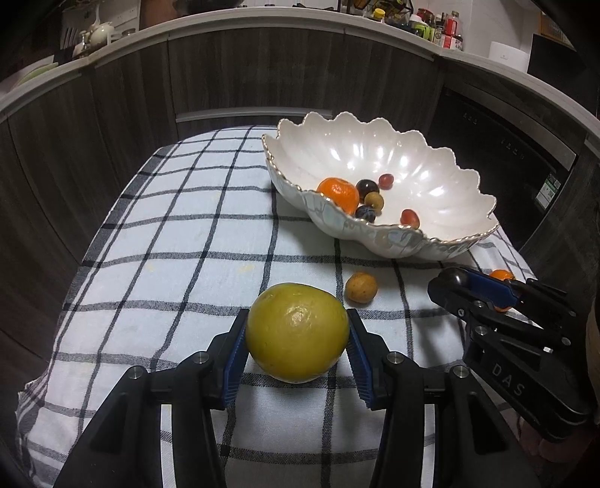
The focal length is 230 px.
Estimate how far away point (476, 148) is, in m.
0.490
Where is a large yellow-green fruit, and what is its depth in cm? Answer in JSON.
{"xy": [296, 327], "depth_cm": 8.3}
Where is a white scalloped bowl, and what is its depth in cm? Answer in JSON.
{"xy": [347, 148], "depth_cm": 31.8}
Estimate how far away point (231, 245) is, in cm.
20.7
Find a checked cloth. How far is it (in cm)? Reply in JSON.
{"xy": [198, 234], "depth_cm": 21.1}
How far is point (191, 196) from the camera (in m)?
0.248
